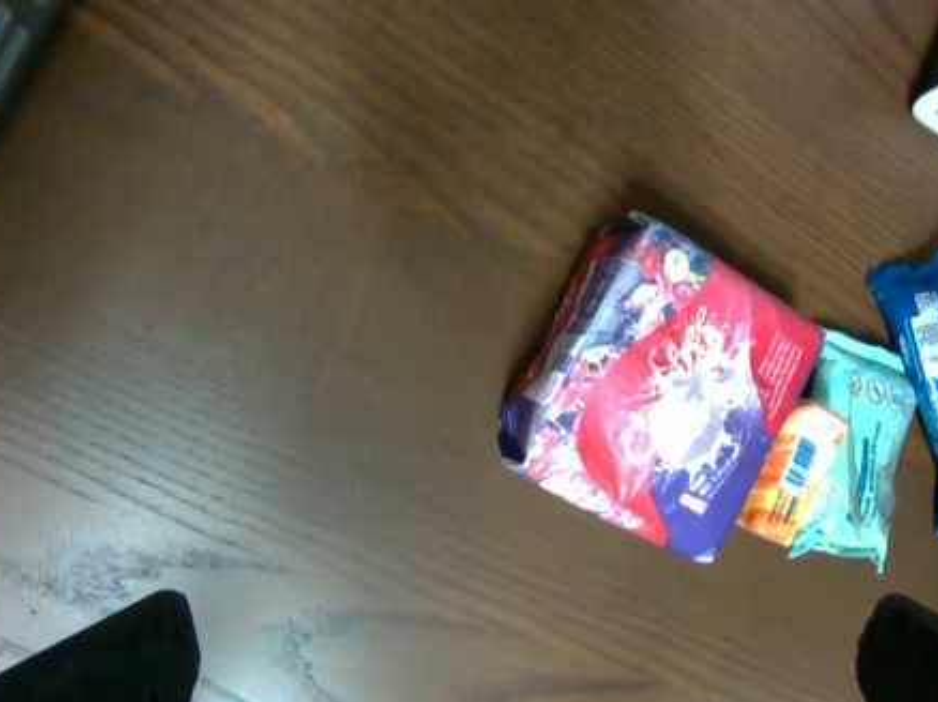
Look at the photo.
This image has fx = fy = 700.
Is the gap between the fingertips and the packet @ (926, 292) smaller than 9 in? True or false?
false
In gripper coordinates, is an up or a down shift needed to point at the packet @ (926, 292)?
down
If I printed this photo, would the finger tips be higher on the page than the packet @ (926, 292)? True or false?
false
